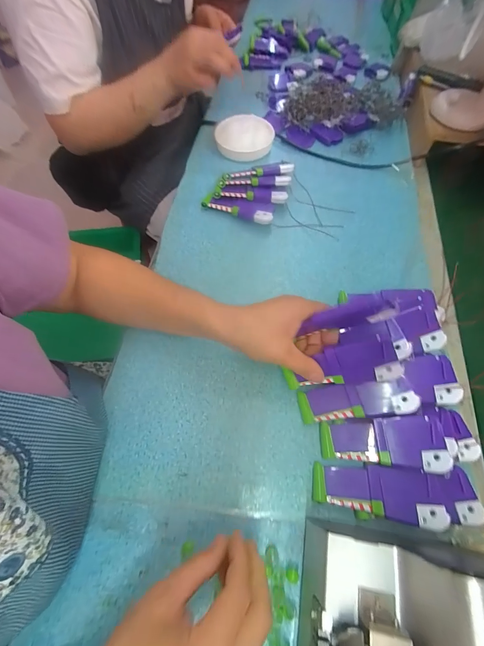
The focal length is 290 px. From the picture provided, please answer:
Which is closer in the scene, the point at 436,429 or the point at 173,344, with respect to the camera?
the point at 436,429

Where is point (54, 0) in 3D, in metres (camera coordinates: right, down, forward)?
(-0.273, -0.469, 0.425)

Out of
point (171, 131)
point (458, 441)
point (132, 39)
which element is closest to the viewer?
point (458, 441)

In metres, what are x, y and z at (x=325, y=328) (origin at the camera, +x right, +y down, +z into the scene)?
(0.089, 0.006, 0.312)

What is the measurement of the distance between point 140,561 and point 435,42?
107.9cm

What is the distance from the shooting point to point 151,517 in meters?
0.290

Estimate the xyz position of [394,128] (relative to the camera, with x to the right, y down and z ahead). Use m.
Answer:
(0.320, -0.409, 0.613)

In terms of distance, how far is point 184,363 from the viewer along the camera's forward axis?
364 mm

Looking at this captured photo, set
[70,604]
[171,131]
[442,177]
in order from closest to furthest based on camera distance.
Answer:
1. [70,604]
2. [442,177]
3. [171,131]

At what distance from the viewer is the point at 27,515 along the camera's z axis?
18.4 centimetres

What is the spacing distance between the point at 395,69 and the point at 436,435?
0.942m

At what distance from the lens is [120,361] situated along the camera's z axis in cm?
36.3

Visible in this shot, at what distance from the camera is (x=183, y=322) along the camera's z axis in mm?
317

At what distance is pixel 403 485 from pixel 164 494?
0.785ft

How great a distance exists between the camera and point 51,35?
44.7cm

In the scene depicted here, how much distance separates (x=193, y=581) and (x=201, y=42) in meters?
0.628

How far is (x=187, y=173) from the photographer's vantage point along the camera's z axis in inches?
19.52

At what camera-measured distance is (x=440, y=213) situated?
0.680 meters

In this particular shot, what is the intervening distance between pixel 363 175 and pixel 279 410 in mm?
475

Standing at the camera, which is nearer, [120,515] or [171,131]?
[120,515]

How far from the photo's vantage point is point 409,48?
2.348ft

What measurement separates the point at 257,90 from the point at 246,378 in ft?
2.342

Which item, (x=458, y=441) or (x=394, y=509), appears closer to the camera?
(x=394, y=509)
